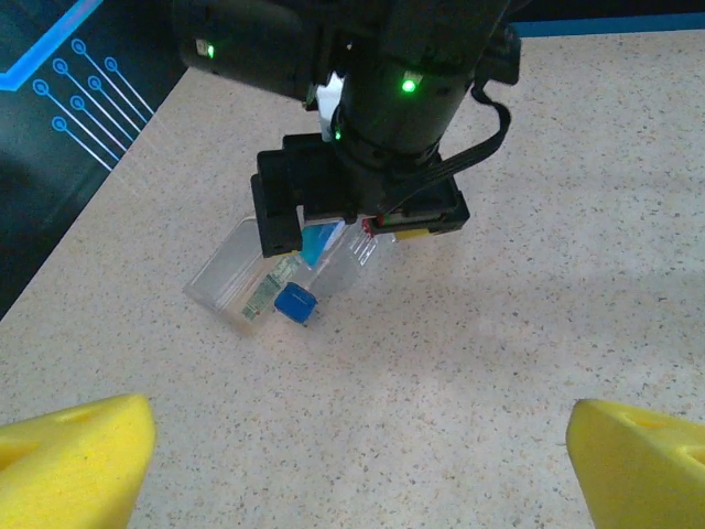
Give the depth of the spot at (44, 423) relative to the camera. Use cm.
Depth: 7.5 centimetres.
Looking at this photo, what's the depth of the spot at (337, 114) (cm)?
The spot at (337, 114) sits about 22.5 centimetres away.
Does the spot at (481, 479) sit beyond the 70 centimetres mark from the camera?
Nope
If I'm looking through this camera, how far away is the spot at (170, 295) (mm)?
About 442 millimetres.
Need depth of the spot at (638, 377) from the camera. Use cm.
About 28.3 centimetres.
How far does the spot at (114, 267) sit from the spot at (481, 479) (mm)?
They're about 438 millimetres apart.
